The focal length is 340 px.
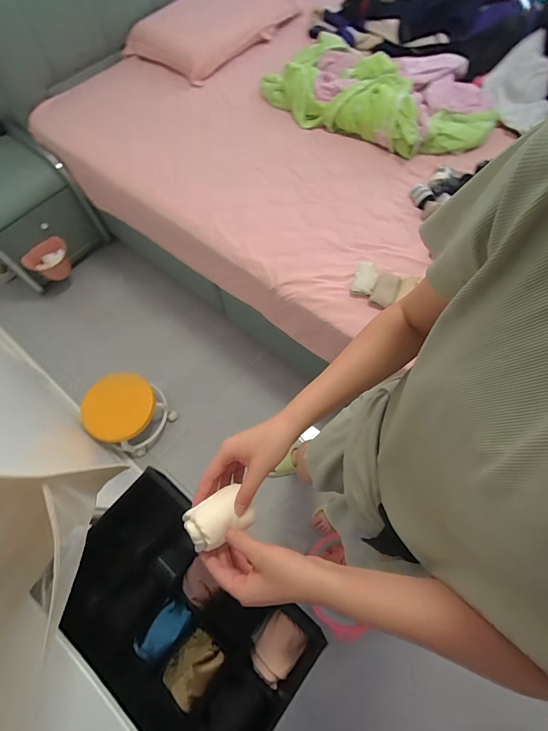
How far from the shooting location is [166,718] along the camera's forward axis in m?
0.383

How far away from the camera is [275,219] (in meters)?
1.103

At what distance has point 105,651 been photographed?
41.1 centimetres

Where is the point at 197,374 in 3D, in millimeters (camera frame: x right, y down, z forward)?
(-328, 38, 1463)

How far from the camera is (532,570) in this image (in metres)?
0.216

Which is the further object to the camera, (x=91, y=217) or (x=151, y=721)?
(x=91, y=217)

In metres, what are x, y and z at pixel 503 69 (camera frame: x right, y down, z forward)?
(0.852, -1.098, 1.272)

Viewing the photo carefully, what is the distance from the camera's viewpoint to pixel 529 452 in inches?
8.64

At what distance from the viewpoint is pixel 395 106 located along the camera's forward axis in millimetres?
1157

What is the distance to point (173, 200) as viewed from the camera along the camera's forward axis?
44.56 inches

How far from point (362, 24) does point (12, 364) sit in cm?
198.1

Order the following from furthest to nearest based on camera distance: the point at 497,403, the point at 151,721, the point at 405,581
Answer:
the point at 151,721, the point at 405,581, the point at 497,403

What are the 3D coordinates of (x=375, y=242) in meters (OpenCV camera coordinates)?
(0.314, -0.381, 1.063)

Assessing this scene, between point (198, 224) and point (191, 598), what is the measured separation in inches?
39.05

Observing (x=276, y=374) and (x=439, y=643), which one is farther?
(x=276, y=374)

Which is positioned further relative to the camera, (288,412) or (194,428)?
(194,428)

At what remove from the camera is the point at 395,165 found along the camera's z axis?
1.209 m

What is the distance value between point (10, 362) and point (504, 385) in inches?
60.41

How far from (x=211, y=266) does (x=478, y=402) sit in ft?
3.693

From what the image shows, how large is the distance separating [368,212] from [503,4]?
1.195m

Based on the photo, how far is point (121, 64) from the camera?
4.737 ft

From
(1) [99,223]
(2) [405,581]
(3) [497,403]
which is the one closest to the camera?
(3) [497,403]

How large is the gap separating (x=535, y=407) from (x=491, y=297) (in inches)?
3.12
